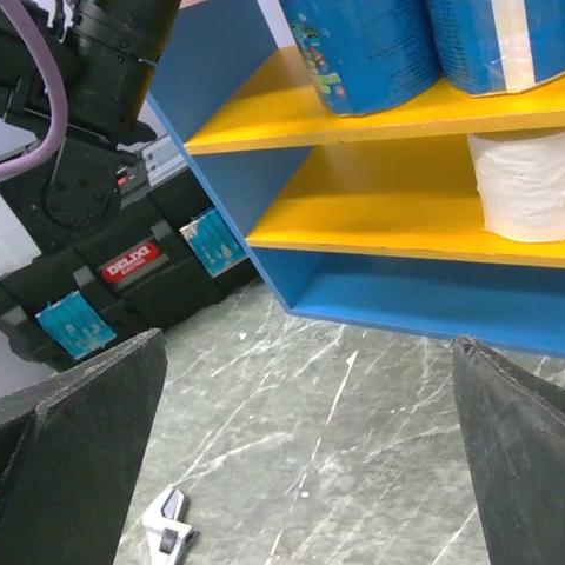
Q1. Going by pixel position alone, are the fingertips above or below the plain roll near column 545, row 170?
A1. below

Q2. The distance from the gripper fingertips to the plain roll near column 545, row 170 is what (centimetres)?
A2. ~29.5 cm

